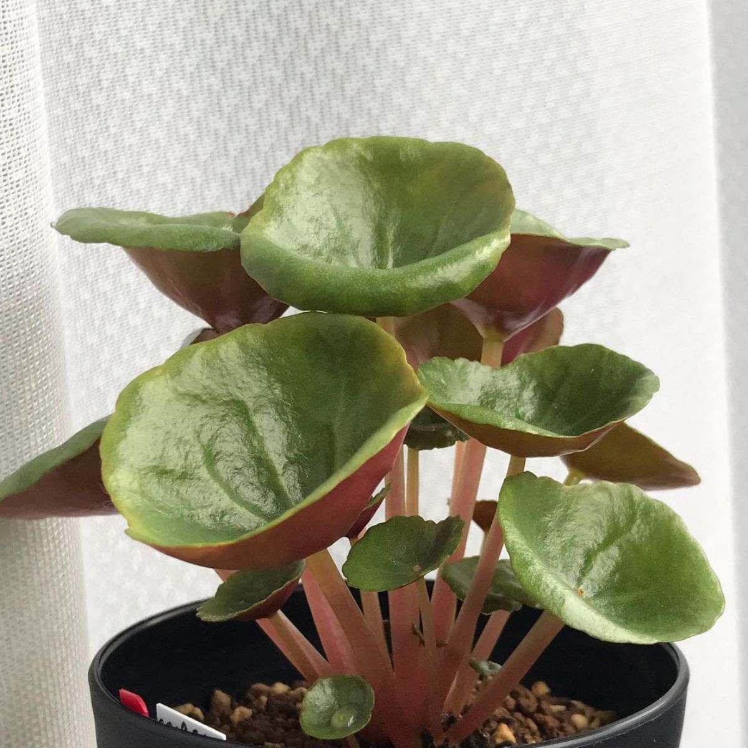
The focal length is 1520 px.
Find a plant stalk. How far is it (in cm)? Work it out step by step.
Pixel: (508, 676)
Opposite edges: (454, 742), (556, 618)
Size in the image = √((556 − 454)² + (742 − 618)²) = 161 px
True size ≈ 2.8 cm
Depth = focal length × true size ÷ size in the image = 1520 × 2.8 ÷ 161 = 26.4 cm
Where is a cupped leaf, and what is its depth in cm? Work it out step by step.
Pixel: (260, 441)
Opposite edges: (116, 505), (411, 369)
Size in the image = √((411 − 116)² + (505 − 369)²) = 325 px
True size ≈ 5.0 cm
Depth = focal length × true size ÷ size in the image = 1520 × 5.0 ÷ 325 = 23.4 cm
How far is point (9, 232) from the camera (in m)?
0.272
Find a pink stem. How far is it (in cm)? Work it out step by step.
Pixel: (466, 513)
Opposite edges: (437, 639), (476, 441)
Size in the image = √((476 − 437)² + (639 − 441)²) = 202 px
True size ≈ 3.7 cm
Depth = focal length × true size ÷ size in the image = 1520 × 3.7 ÷ 202 = 27.8 cm
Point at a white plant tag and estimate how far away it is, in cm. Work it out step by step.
Pixel: (184, 722)
Opposite edges: (156, 710), (225, 738)
Size in the image = √((225 − 156)² + (738 − 710)²) = 74 px
True size ≈ 1.3 cm
Depth = focal length × true size ÷ size in the image = 1520 × 1.3 ÷ 74 = 26.7 cm
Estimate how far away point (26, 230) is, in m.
0.276
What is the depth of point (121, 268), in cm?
34.5
